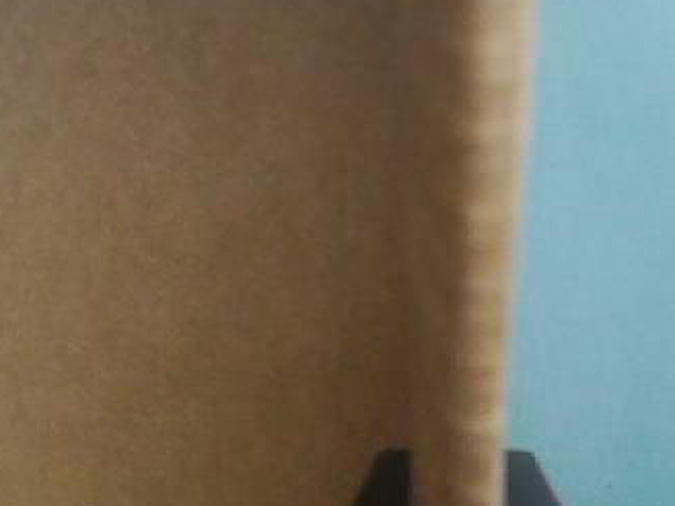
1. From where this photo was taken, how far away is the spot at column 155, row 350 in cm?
17.8 cm
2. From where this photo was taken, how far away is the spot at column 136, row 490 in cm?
18.2 cm
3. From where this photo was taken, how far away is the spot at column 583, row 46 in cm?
33.1 cm
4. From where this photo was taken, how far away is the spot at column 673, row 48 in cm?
33.3 cm
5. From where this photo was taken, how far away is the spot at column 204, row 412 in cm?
18.0 cm
